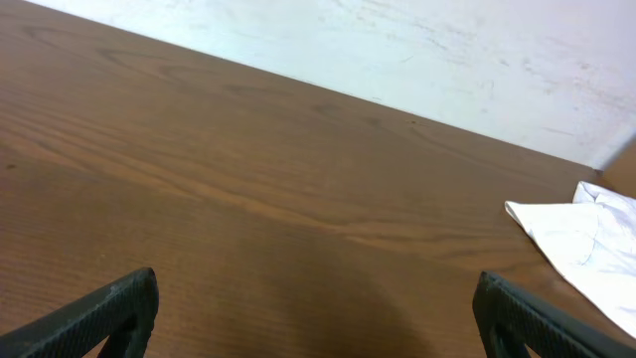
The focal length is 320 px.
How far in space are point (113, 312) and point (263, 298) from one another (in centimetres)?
17.6

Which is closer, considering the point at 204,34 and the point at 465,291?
the point at 465,291

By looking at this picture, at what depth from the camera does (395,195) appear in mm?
387

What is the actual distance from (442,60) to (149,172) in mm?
489

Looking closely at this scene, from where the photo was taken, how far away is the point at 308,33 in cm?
53.9

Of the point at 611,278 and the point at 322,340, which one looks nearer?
the point at 322,340

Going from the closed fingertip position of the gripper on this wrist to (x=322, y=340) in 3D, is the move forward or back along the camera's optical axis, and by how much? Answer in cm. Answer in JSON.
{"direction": "forward", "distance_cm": 13.3}

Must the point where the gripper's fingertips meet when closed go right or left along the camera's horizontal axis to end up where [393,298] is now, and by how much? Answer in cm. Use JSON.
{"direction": "right", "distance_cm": 6.6}

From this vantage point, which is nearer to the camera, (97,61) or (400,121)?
(97,61)

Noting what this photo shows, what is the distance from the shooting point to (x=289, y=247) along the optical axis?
28.5 cm

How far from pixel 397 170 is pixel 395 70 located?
0.224 m

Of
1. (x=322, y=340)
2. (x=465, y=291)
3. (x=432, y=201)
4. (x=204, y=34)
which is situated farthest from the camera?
(x=204, y=34)

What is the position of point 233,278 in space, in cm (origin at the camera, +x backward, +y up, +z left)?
(-24.8, -7.8, 6.3)

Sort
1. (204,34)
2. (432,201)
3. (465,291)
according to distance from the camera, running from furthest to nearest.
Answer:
(204,34), (432,201), (465,291)

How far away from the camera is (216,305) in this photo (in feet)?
0.747

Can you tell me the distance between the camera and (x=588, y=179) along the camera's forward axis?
58.4cm

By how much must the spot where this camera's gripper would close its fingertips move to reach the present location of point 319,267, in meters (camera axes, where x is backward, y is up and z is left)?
(-0.182, -0.042, -0.004)

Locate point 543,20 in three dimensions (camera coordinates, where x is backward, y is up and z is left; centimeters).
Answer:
(-50.9, 25.0, -36.3)

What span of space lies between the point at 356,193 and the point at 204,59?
0.366m

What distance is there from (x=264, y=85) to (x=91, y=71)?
0.786ft

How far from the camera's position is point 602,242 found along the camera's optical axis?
0.402 metres

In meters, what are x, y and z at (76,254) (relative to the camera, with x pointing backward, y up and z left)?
(-0.230, -0.055, 0.172)

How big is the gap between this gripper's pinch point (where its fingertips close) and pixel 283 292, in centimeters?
16.5

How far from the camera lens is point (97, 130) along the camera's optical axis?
0.338m

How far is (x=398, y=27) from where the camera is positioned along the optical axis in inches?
20.67

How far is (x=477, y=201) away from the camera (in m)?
0.425

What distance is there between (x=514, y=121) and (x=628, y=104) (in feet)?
0.629
